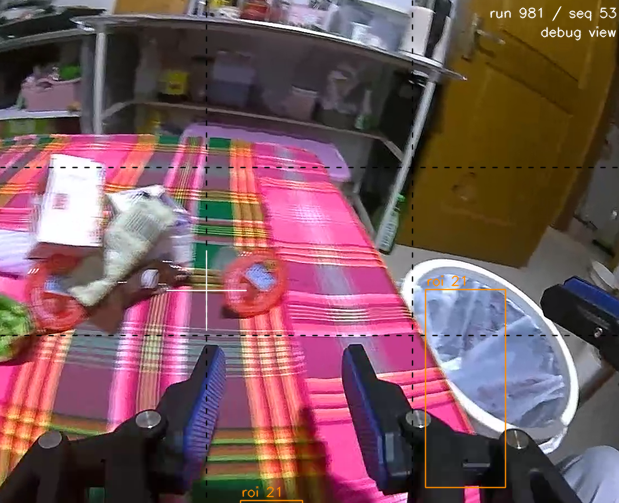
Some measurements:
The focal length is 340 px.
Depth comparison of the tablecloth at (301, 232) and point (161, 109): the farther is point (161, 109).
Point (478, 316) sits 42.0 cm from the camera.
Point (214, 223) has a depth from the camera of 30.2 cm.
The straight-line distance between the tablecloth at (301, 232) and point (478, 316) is 27.7 cm.
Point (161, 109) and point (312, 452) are 134.9 cm apart.
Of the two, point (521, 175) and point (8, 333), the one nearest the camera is point (8, 333).
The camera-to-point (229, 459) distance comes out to 13.8 cm.
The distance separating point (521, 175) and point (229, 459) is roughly 151.7 cm.
